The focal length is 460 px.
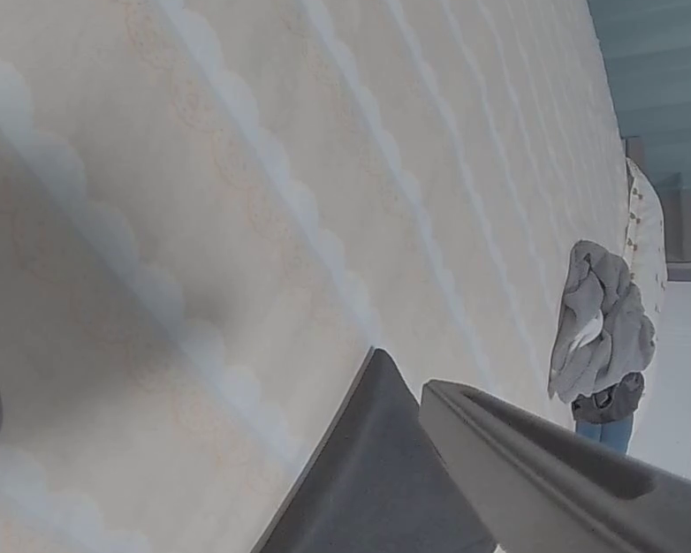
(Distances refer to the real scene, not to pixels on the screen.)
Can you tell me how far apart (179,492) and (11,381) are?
0.274ft

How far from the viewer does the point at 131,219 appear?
0.140 metres

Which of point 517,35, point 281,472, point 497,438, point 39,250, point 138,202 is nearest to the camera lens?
point 497,438

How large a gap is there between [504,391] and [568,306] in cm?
22.2

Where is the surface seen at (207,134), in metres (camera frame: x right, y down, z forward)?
(-0.050, -0.052, 0.160)

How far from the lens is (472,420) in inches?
3.52

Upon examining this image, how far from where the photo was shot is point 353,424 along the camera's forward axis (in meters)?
0.240

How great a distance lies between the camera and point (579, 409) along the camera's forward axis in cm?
77.4

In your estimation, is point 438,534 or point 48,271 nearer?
point 48,271

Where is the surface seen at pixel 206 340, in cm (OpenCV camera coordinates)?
(-5.1, 2.5, 17.1)

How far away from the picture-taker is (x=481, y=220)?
0.372m

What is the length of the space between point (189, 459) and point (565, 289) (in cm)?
58.1

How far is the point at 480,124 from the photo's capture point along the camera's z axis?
36.7cm

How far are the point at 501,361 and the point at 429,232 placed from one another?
0.197m

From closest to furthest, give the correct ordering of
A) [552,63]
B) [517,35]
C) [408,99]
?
[408,99] → [517,35] → [552,63]

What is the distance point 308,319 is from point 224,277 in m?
0.055

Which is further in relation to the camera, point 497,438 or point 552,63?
point 552,63

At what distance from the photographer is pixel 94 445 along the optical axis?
138mm

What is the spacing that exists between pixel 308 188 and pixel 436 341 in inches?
6.45

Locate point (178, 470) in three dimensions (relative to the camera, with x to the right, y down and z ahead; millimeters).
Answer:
(-60, 77, 167)

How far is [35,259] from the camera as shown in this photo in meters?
0.115

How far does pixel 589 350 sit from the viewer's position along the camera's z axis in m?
0.604

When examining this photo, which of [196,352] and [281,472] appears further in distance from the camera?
[281,472]
